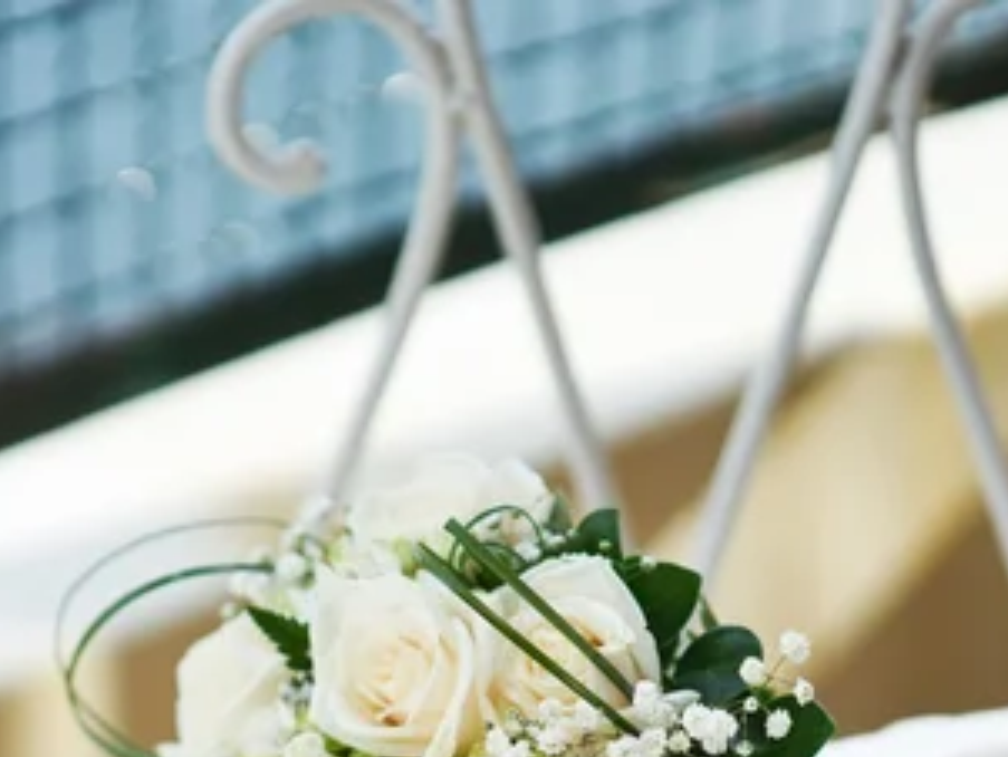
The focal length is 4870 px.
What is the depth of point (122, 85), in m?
2.110
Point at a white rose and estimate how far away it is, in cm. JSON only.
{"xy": [400, 671], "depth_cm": 143.9}
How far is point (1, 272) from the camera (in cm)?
210.9
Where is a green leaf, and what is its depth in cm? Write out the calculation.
Location: (514, 634)
Edges: (420, 551), (637, 731)
Size in the image = sqrt((637 - 420)**2 + (731 - 551)**2) = 282 px
Physical size ~ 8.4 cm
Depth = focal length * physical size / size in the image = 4870 * 8.4 / 282 = 145.1 cm
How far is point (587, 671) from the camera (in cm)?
143.4
